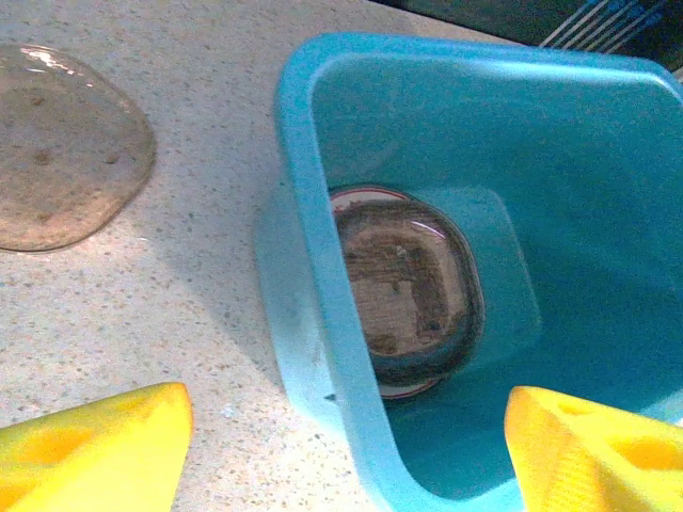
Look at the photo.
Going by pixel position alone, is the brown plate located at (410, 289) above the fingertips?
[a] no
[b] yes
[b] yes
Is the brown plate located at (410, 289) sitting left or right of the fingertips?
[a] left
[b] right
[b] right
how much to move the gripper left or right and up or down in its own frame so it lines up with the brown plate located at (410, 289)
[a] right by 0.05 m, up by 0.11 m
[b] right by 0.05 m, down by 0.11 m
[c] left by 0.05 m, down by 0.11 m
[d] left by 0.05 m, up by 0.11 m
[b] right by 0.05 m, down by 0.11 m
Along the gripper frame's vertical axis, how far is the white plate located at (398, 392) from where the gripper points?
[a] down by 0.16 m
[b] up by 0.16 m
[a] down by 0.16 m
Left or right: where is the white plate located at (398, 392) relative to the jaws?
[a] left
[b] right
[b] right
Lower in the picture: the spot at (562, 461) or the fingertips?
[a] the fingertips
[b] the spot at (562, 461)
[b] the spot at (562, 461)
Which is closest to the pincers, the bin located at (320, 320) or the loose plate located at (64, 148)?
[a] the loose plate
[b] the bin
[b] the bin
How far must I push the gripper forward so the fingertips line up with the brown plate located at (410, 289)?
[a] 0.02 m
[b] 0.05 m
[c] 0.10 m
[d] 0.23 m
[d] 0.23 m
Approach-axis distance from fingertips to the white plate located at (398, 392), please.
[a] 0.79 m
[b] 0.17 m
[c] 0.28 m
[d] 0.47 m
[b] 0.17 m
